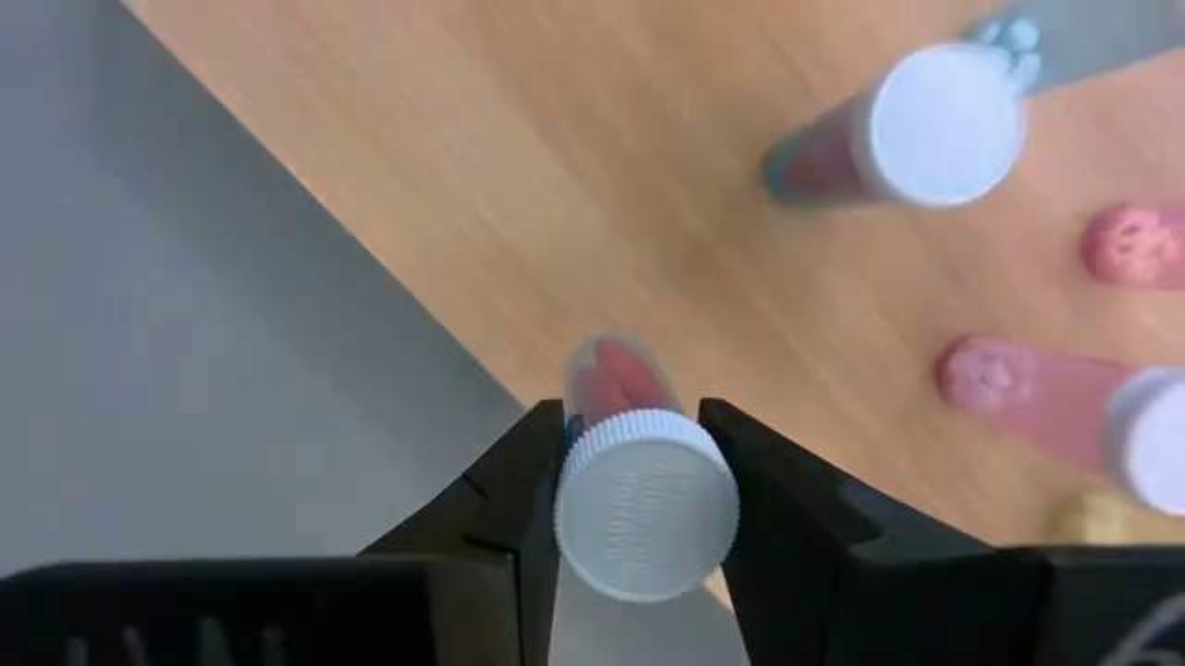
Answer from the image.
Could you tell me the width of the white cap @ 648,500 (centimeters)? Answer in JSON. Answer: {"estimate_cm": 2.5}
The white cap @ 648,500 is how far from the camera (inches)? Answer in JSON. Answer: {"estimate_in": 3.2}
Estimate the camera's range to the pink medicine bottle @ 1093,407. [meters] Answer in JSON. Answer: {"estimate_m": 0.118}
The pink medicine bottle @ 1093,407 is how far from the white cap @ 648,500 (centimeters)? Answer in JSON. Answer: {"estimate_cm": 9.9}
